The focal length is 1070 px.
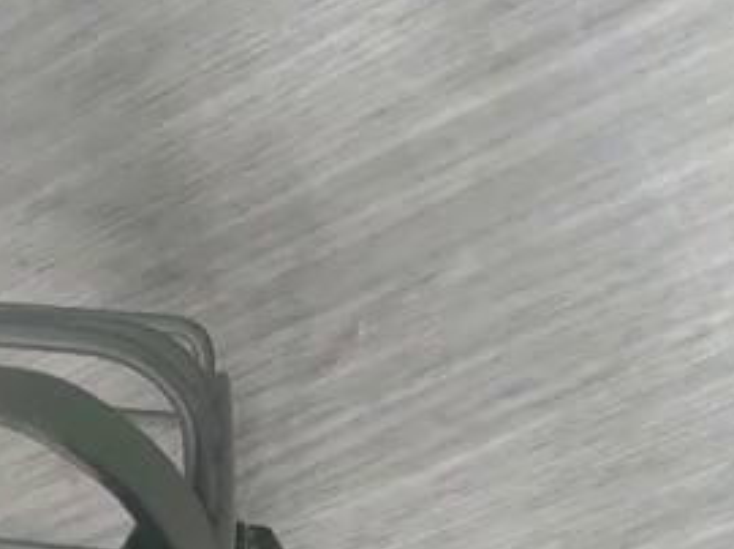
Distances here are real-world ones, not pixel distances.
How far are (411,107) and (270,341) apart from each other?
0.053 meters

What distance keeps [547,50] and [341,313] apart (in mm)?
62

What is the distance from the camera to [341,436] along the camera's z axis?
0.220 meters

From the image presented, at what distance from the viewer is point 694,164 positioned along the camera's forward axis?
0.686ft

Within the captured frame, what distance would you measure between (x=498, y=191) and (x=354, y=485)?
0.066m

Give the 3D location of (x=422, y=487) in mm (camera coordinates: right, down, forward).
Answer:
(11, 44, 221)

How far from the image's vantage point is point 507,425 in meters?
0.218

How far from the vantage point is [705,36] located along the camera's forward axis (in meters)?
0.206

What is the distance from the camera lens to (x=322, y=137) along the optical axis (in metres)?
0.211

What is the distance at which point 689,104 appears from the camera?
0.207 meters

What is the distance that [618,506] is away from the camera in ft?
0.721

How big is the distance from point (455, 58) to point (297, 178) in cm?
3.7

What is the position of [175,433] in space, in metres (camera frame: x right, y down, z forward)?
(-0.040, 0.033, 0.218)

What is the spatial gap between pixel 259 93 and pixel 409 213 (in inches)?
1.45

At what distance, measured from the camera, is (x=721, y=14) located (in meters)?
0.205

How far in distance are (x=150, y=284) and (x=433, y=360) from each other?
0.195 feet

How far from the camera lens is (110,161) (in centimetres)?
21.3

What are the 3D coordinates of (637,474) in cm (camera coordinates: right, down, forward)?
(5.4, 4.1, 21.9)
